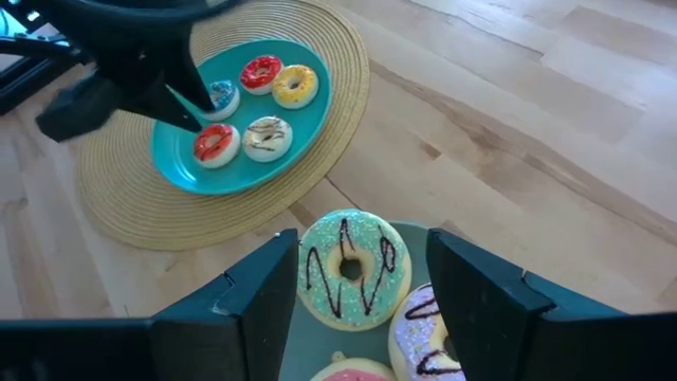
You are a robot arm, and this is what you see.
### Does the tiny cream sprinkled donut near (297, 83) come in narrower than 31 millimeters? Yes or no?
no

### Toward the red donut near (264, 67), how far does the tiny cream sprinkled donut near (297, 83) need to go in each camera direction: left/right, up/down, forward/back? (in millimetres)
39 millimeters to the left; 26 millimeters up; 26 millimeters forward

